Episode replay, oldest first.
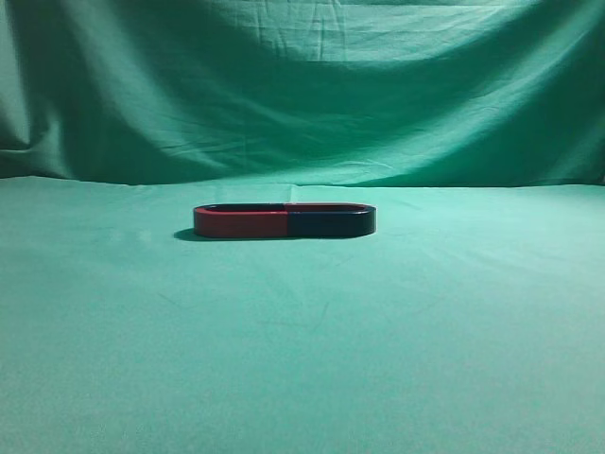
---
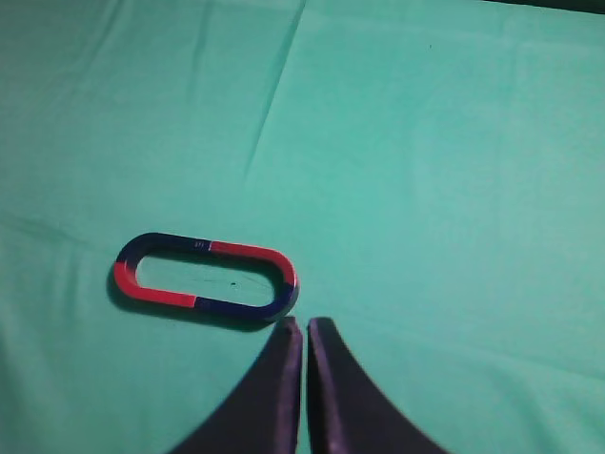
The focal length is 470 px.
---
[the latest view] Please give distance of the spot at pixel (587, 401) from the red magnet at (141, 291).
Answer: 36.2 centimetres
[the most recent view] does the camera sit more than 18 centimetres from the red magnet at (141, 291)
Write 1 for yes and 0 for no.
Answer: 1
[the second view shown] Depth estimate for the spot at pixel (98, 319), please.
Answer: 42.4 centimetres
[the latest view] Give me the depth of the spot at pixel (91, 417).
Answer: 39.1 centimetres
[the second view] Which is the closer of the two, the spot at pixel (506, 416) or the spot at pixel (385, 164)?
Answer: the spot at pixel (506, 416)
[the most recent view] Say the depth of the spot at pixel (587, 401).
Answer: 35.3 centimetres
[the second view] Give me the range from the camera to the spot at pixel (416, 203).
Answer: 43.2 centimetres
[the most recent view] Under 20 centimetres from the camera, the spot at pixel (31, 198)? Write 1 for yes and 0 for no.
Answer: 0
